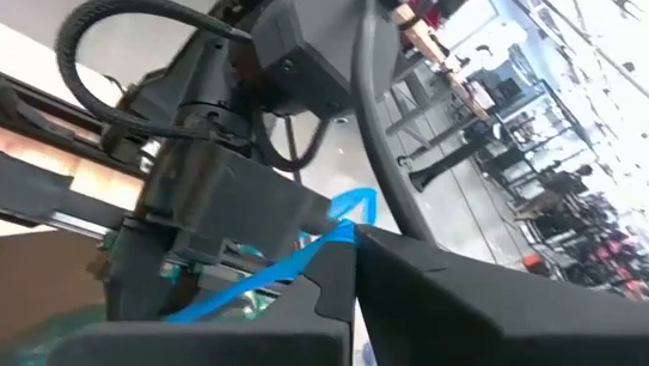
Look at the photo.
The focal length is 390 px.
In this image, the depth of point (8,202) is roughly 15 centimetres.
The actual distance between point (430,181) and point (149,119) is close to 389 centimetres.
Point (183,306) sits 18 centimetres from the camera.
In camera coordinates, point (488,136) has a depth of 393 centimetres.
